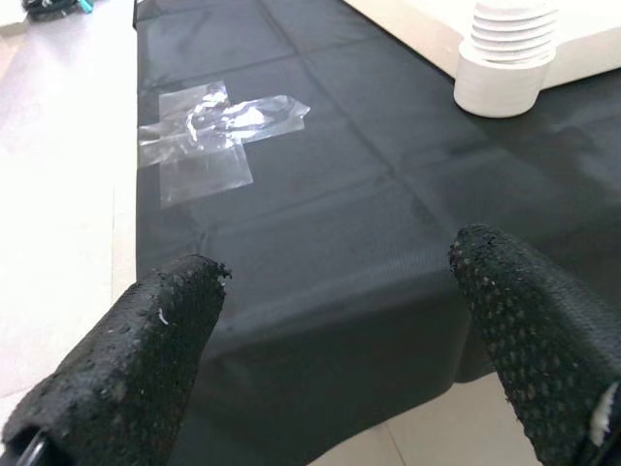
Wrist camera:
Would the surface at (307, 284) be more than 10 centimetres from the camera in this shot? Answer in JSON.
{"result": true}
which one closer to camera, the surface at (452, 80) or the surface at (381, 40)? Answer in JSON.
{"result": "surface at (452, 80)"}
camera to the surface at (211, 225) distance pls
[cm] Answer in JSON.
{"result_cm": 22}
Checking: how far is the surface at (218, 271) from my camera right now in cm? Answer in JSON.
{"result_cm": 10}
